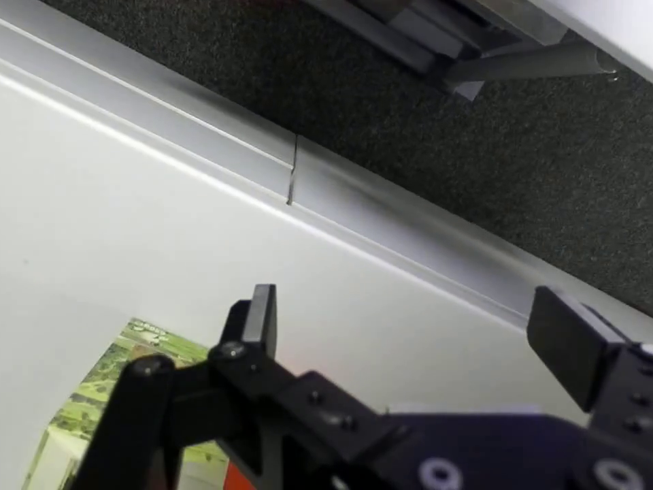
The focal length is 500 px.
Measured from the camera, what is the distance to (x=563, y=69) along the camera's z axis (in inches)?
24.79

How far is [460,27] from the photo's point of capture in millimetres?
1074

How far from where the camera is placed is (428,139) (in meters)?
1.37

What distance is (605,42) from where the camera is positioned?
1.529 ft

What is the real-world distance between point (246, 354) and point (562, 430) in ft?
0.22

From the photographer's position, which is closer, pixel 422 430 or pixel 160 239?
pixel 422 430

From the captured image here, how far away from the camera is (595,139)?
1.35 metres

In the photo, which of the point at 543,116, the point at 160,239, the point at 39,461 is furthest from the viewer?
the point at 543,116

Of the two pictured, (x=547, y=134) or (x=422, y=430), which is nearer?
(x=422, y=430)

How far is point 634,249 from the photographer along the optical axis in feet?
4.82

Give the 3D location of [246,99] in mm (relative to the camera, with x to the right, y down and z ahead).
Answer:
(-227, -414, 1406)

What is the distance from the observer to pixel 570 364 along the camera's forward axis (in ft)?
0.47

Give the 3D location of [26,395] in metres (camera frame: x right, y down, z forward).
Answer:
(-0.223, 0.112, 0.365)

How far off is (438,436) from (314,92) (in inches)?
54.50

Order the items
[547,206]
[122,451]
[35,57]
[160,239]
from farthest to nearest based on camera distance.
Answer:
1. [547,206]
2. [35,57]
3. [160,239]
4. [122,451]

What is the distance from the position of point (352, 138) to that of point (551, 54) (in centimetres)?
81.6

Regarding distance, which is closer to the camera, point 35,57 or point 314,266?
point 314,266

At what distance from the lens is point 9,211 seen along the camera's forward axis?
322 mm

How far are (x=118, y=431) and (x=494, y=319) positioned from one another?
12.50 inches

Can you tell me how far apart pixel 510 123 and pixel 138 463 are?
1.41 m

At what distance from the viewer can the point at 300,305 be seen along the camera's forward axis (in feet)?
1.16

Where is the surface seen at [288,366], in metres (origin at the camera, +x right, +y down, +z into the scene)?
(-0.029, 0.090, 0.367)

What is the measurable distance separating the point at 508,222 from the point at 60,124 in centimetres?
133.0
